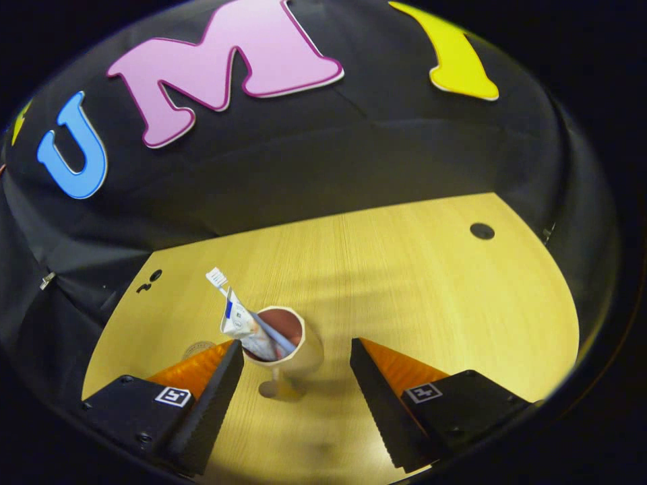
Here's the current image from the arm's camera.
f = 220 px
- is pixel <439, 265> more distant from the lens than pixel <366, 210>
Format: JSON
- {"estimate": false}
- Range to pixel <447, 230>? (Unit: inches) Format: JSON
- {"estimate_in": 14.6}
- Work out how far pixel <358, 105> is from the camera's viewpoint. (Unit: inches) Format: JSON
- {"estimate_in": 10.5}
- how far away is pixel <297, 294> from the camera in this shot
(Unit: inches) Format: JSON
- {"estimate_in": 13.7}
